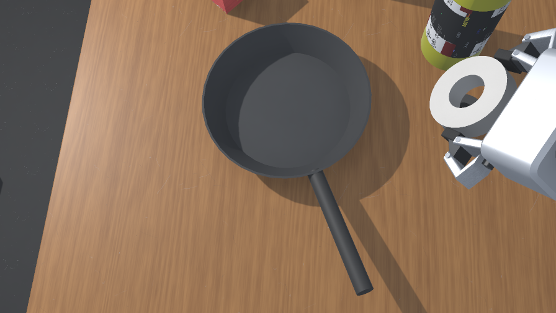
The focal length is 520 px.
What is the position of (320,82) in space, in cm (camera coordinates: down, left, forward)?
(-11.1, -6.4, 77.5)

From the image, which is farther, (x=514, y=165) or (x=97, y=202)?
(x=97, y=202)

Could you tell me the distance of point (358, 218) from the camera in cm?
71.2

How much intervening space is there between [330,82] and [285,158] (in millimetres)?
135

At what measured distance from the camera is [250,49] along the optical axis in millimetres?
779

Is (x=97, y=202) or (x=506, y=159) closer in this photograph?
(x=506, y=159)

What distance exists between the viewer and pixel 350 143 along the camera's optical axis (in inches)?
27.80

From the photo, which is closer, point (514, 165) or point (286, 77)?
point (514, 165)

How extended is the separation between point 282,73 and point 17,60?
152.7cm

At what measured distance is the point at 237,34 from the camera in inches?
32.15

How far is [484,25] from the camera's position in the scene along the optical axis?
652mm

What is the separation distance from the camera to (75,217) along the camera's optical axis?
0.744 m

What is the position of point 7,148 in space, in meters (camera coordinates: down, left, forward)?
(-0.027, 0.954, 1.821)

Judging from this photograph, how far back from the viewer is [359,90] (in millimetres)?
741

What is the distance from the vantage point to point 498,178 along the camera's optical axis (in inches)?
28.10

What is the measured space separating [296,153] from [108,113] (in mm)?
297

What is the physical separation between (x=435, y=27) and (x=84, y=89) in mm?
533
